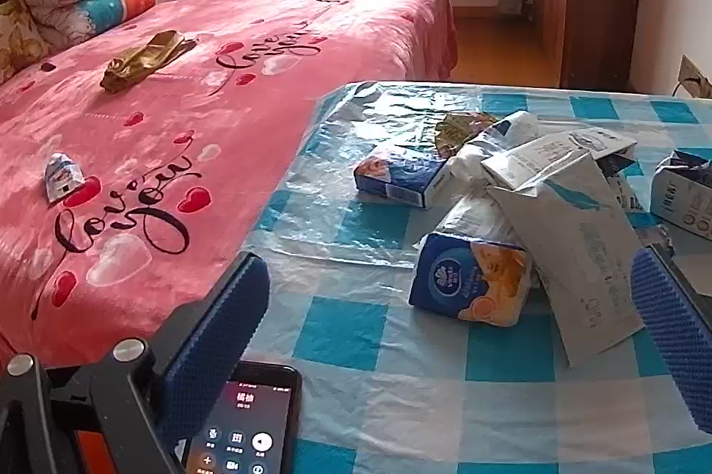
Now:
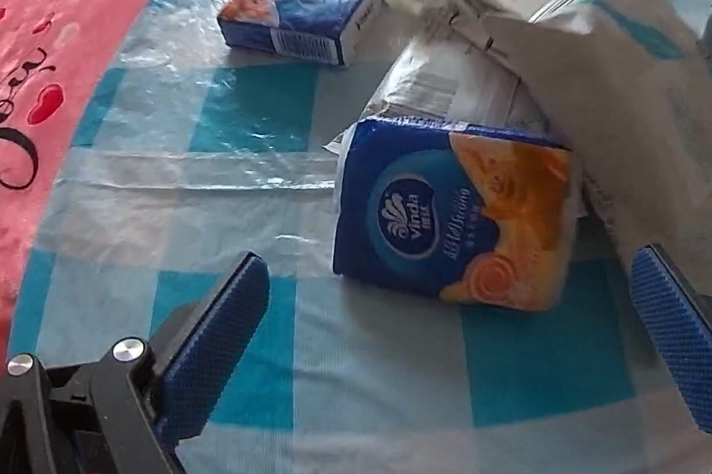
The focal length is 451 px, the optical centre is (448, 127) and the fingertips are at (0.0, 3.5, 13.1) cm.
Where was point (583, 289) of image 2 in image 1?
[536, 325]
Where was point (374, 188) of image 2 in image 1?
[433, 263]
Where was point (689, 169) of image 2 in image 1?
[588, 265]
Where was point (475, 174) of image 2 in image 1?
[480, 260]
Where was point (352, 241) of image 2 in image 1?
[419, 288]
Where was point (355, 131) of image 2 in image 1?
[427, 238]
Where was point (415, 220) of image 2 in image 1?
[450, 278]
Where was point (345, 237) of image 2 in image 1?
[415, 287]
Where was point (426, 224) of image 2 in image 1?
[455, 281]
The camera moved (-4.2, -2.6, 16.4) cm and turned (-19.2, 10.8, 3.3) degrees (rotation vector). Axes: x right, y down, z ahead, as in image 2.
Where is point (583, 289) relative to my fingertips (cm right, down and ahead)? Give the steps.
In image 1: (536, 325)
Lens distortion: noticeable, but triangulation still works here
With the camera's turn undone = (536, 325) rotated by (19.2, -10.8, -3.3) degrees = (452, 158)
Parallax in x = 452 - 583 = -131 px
Pixels from centre = 452 - 448 = 4 px
Depth = (focal length · move right - pixels from centre · move ahead) / parallax = (451 · (-4.2) - 4 · 16.4) / (-131) = (-1894.2 - 65.6) / (-131) = -1959.8 / (-131) = 15.0 cm
Right of the camera ≈ 4.9 cm
Down from the camera ≈ 5.9 cm
From the fingertips = (right, down, depth) - fingertips = (4.9, 5.9, 15.0) - (0.0, 3.5, 13.1) = (4.9, 2.4, 1.9) cm
Between the fingers? no
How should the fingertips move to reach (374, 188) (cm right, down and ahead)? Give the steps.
In image 1: (433, 263)
Lens distortion: too large to triangulate
Depth ≈ 14.1 cm
Right of the camera = (x - centre x) · depth / focal length = (374 - 448) · 14.1 / 451 = -2.3 cm
Down from the camera = (y - centre y) · depth / focal length = (188 - 127) · 14.1 / 451 = 1.9 cm
From the fingertips = (right, down, depth) - fingertips = (-2.3, 1.9, 14.1) - (0.0, 3.5, 13.1) = (-2.3, -1.6, 1.0) cm
Between the fingers? maybe
